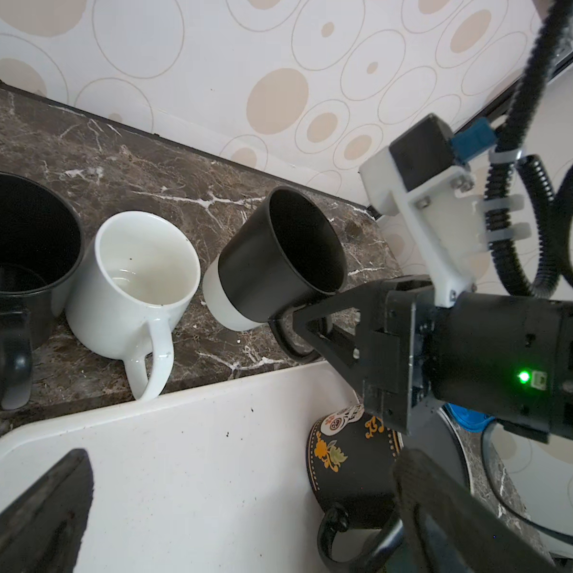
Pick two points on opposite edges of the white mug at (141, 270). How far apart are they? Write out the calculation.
True size ~ 11.3 cm
Edges: (112, 358), (159, 217)
Size in the image = sqrt((159 - 112)**2 + (358 - 217)**2) = 149 px
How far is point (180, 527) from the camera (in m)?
0.24
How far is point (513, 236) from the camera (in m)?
0.15
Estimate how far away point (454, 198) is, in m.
0.17
